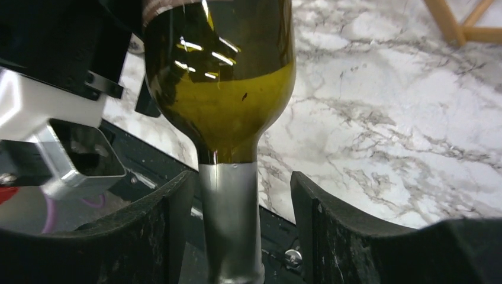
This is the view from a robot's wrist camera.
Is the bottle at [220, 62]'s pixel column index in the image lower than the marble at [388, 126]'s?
Yes
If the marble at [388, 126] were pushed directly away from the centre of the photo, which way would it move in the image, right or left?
Right
